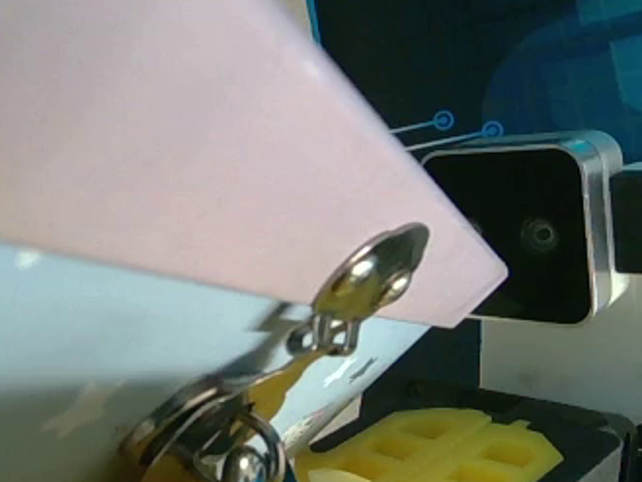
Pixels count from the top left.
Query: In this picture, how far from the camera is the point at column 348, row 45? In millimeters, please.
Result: 711 millimeters.
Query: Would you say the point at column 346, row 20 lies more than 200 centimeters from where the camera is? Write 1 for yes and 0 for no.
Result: 0
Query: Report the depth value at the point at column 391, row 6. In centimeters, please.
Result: 70.2 centimeters.
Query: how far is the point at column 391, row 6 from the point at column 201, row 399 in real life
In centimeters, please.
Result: 66.5 centimeters.
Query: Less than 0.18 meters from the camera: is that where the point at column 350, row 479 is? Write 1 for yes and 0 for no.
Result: 1
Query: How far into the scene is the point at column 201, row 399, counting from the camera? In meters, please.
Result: 0.084 meters.
